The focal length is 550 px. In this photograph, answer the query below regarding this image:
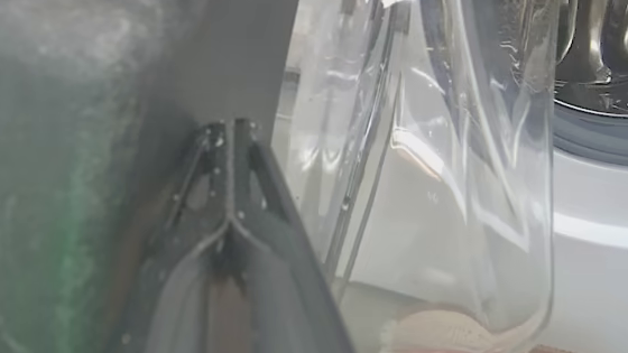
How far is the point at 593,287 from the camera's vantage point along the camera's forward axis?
24.54 inches

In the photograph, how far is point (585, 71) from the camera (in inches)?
35.01

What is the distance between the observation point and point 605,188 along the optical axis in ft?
1.89

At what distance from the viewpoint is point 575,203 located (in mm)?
592

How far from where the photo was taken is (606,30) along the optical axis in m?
0.85

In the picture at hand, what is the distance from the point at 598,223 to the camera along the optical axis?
0.60 m
